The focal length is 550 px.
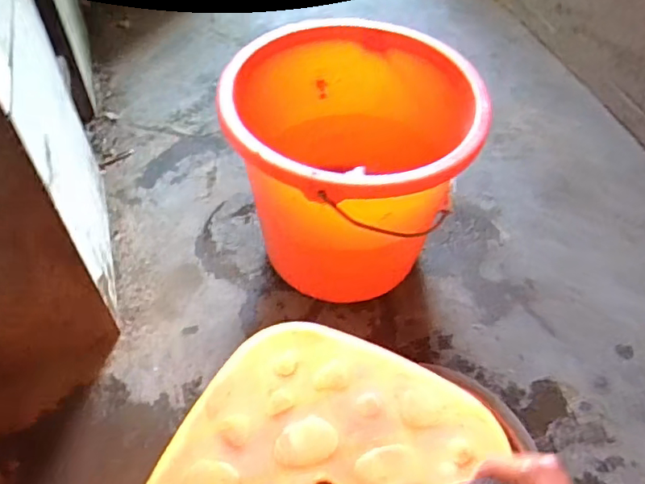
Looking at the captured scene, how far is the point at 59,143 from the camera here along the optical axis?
666mm

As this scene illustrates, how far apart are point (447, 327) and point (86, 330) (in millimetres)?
518

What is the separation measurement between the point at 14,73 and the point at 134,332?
0.406 m

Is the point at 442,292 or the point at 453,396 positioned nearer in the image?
the point at 453,396

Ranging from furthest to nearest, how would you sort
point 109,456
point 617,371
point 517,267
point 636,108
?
point 636,108, point 517,267, point 617,371, point 109,456

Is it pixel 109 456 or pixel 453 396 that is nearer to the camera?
pixel 453 396

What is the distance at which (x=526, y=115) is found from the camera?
1111 millimetres

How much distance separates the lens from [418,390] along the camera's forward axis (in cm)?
43.9

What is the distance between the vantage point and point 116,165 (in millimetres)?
1017

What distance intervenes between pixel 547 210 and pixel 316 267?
0.448 meters

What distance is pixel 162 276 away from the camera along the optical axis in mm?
870

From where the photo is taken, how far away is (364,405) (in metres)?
0.432

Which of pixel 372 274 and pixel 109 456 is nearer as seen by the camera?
pixel 109 456

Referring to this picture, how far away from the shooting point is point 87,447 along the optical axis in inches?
27.46

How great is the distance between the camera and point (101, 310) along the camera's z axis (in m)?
0.744

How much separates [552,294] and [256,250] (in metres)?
0.482

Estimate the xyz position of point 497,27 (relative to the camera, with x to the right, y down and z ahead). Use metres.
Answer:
(0.408, -0.499, 1.275)

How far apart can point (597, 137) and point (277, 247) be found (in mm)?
665

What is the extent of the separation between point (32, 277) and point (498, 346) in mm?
636

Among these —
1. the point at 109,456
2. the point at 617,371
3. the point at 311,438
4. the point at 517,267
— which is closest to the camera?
the point at 311,438

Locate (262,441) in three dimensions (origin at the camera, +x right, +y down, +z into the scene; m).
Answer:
(-0.046, 0.153, 0.420)

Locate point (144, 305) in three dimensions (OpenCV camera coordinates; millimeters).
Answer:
(-272, 97, 838)

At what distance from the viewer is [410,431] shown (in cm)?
42.0
